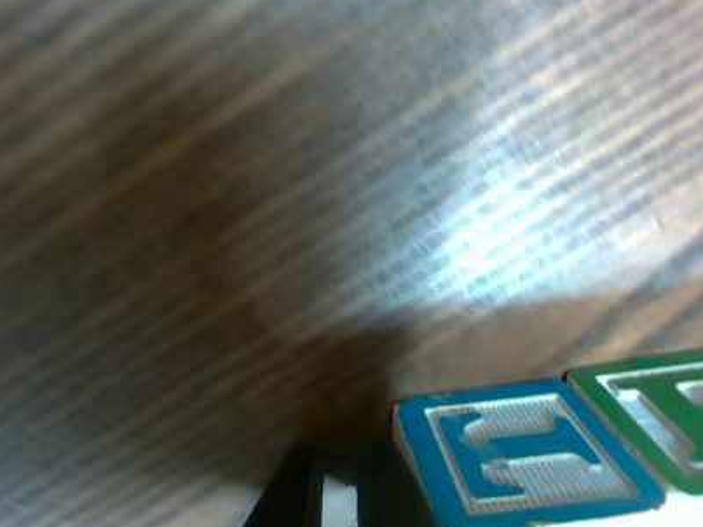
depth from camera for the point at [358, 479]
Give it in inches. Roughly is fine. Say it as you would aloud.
Four inches
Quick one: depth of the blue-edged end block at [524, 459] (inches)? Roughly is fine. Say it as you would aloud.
Three inches
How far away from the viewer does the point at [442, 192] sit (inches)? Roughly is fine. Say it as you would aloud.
Three inches
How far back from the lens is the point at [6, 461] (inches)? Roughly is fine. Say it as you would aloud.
Three inches
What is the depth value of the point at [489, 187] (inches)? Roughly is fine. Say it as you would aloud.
Three inches
